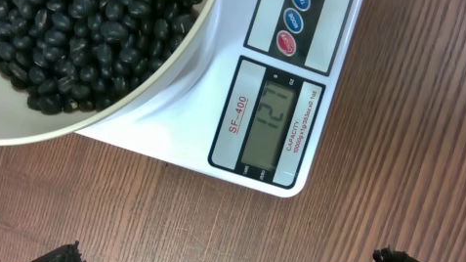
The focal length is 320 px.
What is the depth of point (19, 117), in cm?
15.0
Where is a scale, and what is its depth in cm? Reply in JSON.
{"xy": [231, 125], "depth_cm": 18.9}
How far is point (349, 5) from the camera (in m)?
0.192
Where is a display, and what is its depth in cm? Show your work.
Location: (268, 131)
Opposite edges: (257, 166), (281, 86)
Span in the image = sqrt((281 - 257)**2 + (166 - 86)**2) = 84 px
Physical span ~ 5.1 cm
Distance from the camera = focal length * physical span / span in the image = 320 * 5.1 / 84 = 19.4 cm
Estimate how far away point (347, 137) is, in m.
0.210
